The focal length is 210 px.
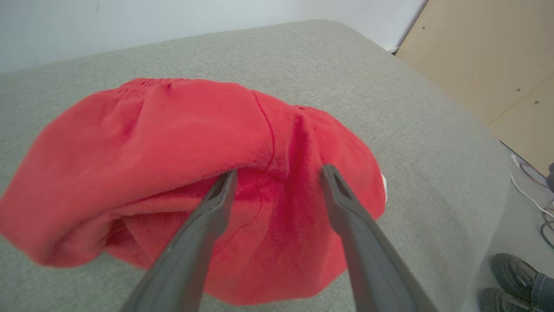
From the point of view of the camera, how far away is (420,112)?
350 millimetres

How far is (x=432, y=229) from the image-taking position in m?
0.232

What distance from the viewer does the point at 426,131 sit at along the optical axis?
32.4 centimetres

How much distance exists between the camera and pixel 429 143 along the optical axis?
1.016 ft

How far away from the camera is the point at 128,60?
24.7cm

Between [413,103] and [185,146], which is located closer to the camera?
[185,146]

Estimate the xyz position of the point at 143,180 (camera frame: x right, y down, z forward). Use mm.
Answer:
(-55, 6, 84)

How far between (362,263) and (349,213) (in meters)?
0.018

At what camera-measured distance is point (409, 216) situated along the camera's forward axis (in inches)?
9.01

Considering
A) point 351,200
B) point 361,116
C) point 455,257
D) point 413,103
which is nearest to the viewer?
point 351,200

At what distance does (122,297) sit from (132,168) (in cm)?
9.6

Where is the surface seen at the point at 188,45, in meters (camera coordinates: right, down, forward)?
(-0.129, -0.173, 0.295)

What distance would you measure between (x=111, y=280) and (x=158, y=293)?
0.110 m

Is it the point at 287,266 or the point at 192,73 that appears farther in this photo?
the point at 192,73

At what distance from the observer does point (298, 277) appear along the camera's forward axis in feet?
0.383

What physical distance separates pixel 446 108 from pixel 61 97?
22.30 inches

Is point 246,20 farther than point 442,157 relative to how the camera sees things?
Yes

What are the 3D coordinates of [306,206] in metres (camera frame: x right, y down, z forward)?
(0.015, 0.022, 0.111)

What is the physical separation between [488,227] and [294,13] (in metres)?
0.653

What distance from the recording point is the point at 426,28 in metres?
0.960

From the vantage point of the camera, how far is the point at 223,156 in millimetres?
93

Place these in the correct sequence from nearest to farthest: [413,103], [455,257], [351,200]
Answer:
[351,200] < [455,257] < [413,103]

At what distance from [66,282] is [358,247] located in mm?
168
